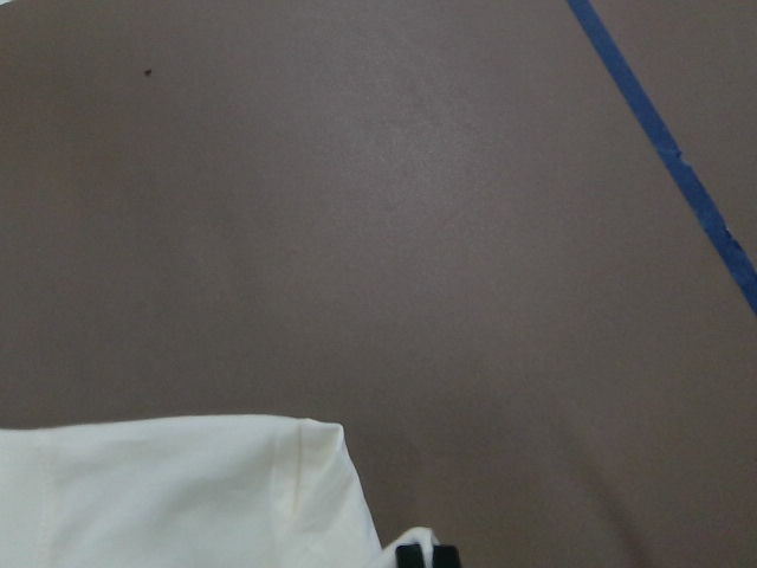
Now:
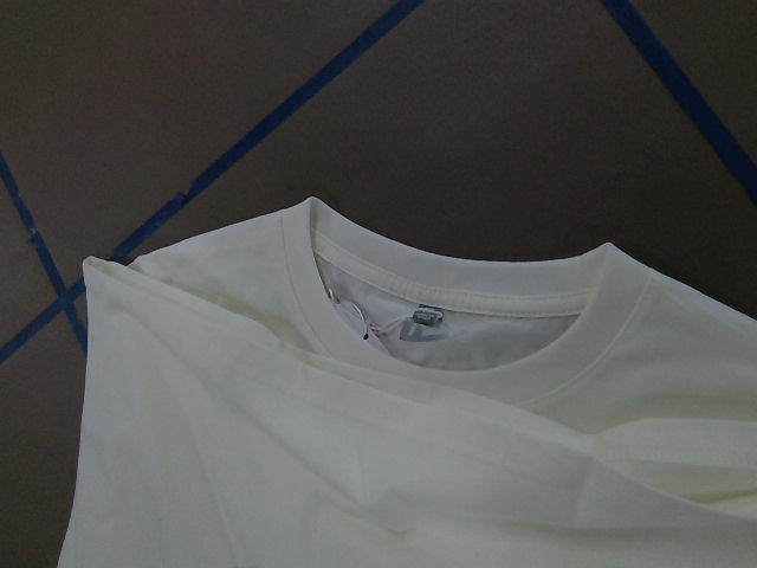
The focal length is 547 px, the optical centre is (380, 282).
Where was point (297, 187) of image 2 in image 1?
out of view
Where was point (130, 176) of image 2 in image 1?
out of view
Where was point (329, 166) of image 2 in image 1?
out of view
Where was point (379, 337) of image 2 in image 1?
out of view
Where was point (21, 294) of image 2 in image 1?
out of view
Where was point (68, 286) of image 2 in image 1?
out of view
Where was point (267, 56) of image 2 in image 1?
out of view
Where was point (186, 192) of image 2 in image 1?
out of view
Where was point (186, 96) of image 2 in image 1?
out of view
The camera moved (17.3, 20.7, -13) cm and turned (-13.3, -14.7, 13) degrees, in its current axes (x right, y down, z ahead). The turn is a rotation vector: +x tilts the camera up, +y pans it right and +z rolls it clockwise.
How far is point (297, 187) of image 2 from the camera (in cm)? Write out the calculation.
In image 1: out of view, so can't triangulate
Depth ≈ 33.2 cm
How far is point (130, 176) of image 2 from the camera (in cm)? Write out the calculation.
In image 1: out of view, so can't triangulate
Depth ≈ 37.7 cm
